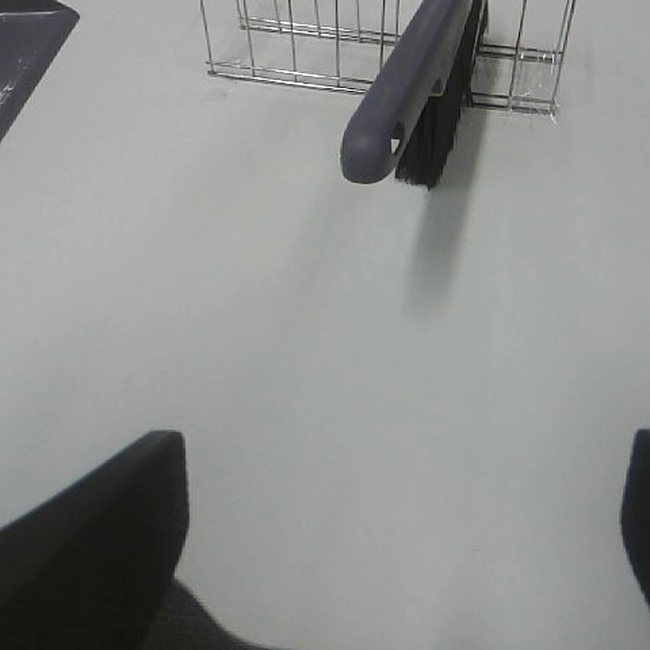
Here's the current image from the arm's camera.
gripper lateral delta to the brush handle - 1 centimeter to the right.
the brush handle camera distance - 36 centimeters.
